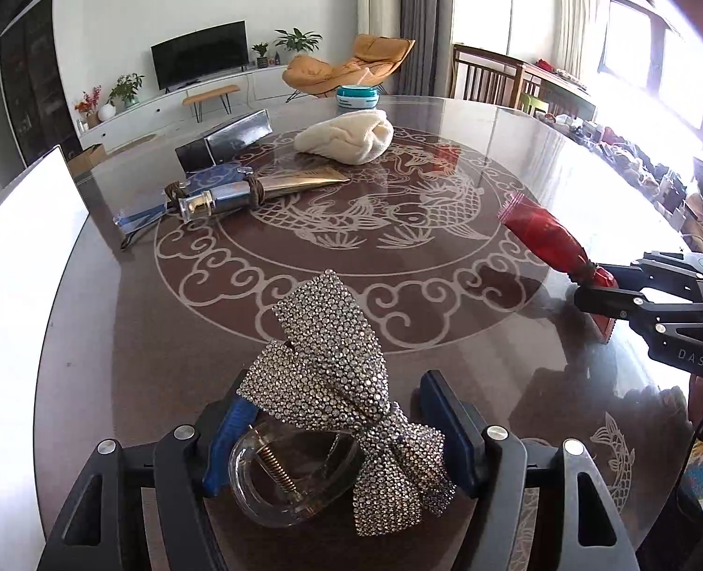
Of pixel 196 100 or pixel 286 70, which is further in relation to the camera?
pixel 196 100

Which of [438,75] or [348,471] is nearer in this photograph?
[348,471]

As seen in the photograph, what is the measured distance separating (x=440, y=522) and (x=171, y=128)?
3028 mm

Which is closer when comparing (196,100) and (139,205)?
(139,205)

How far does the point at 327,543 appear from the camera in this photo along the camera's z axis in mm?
79

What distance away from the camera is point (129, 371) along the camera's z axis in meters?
0.12

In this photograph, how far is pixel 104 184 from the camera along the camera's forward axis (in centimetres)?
29.2

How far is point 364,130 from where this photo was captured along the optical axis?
0.23m

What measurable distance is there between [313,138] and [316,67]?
2.04m

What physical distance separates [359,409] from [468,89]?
2.65 m

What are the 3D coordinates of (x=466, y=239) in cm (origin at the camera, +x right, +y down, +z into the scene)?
(8.4, -3.4, 19.7)

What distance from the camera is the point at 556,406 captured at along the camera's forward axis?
4.53 inches

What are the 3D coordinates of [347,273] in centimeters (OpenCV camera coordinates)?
(-0.3, -0.7, 17.1)

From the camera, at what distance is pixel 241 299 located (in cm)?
15.6

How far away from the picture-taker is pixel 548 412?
0.372 ft

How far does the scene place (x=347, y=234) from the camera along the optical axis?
196mm

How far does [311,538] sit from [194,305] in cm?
13.9

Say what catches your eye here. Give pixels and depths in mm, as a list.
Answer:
- rhinestone bow hair clip (340, 398): 81 mm
